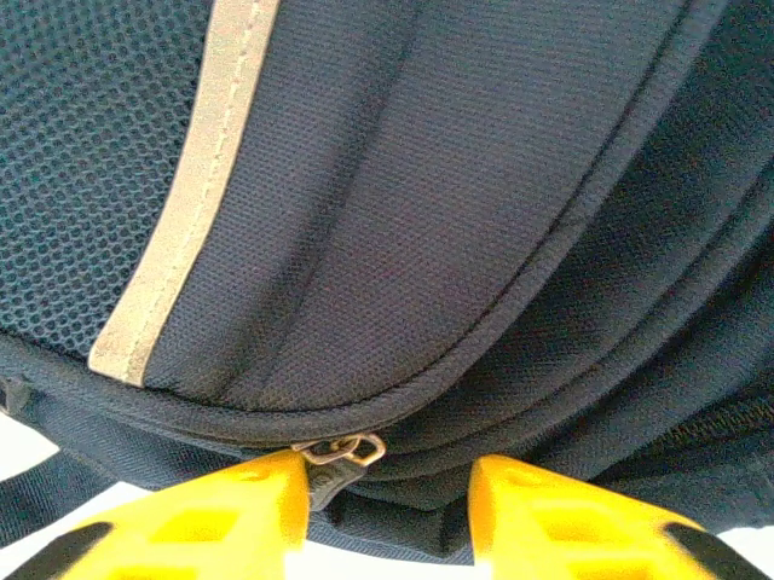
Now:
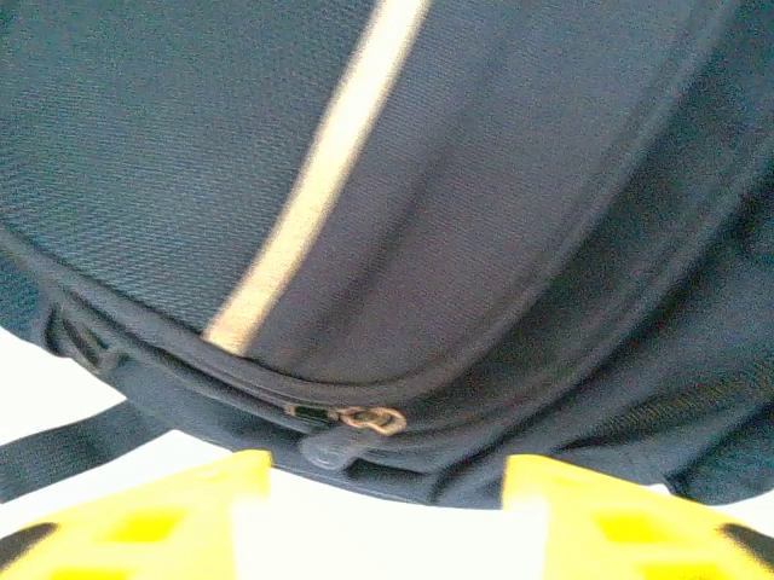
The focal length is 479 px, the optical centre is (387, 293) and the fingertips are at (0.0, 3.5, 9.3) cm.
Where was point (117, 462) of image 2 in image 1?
[63, 522]
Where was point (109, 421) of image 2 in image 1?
[46, 474]
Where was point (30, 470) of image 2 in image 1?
out of view
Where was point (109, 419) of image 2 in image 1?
[46, 473]
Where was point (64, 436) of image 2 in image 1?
[3, 494]
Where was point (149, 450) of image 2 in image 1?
[95, 504]
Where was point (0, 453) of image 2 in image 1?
out of view
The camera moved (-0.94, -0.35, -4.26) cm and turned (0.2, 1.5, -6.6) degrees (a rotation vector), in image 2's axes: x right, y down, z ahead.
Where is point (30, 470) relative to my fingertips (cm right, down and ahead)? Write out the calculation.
Match in image 1: out of view, so can't triangulate
Depth by eye ≈ 22.3 cm
Right of the camera ≈ -16.8 cm
Down from the camera ≈ 8.4 cm
Offset = (right, down, depth) - fingertips = (-16.8, 8.4, 22.3) - (0.0, 3.5, 9.3) = (-16.8, 4.9, 13.0) cm
Between the fingers? no
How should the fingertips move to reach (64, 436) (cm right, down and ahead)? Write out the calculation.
Match in image 1: (3, 494)
Lens distortion: small
Without the rotation = (3, 494) rotated by (-0.2, -1.5, 6.6) degrees = (-40, 453)
Shift in x = -40 - 64 = -104 px
Pixels from centre = -40 - 387 = -427 px
Depth = (focal length * move right - pixels from centre * move ahead) / shift = (479 * (-0.94) - (-427) * (-4.26)) / (-104) = (-450.26 - 1819.02) / (-104) = -2269.28 / (-104) = 21.8 cm
Right of the camera ≈ -14.9 cm
Down from the camera ≈ 6.6 cm
Offset = (right, down, depth) - fingertips = (-14.9, 6.6, 21.8) - (0.0, 3.5, 9.3) = (-14.9, 3.1, 12.5) cm
Between the fingers? no
